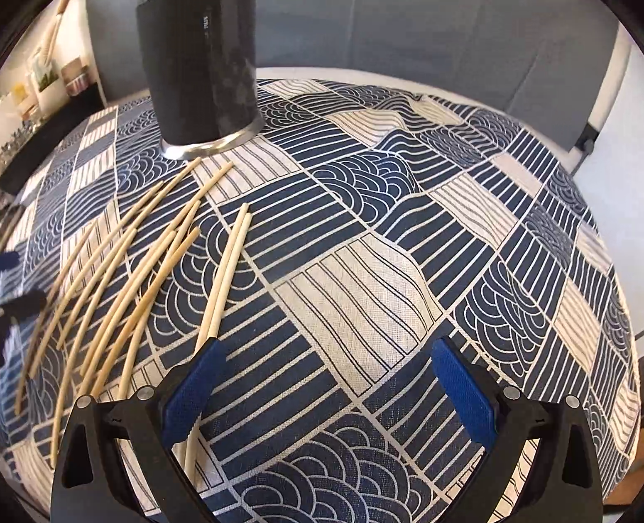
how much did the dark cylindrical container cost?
the photo doesn't show a price, so i can't tell what it cost.
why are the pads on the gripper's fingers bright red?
they aren't red, the pads on the gripper's fingers are blue.
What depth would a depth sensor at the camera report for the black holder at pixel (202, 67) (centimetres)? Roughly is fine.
14 centimeters
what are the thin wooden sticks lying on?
they're lying on a navy and cream patchwork-patterned cloth.
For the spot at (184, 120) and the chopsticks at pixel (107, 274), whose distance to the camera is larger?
the spot at (184, 120)
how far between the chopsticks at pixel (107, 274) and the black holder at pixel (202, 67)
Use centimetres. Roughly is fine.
17 centimeters
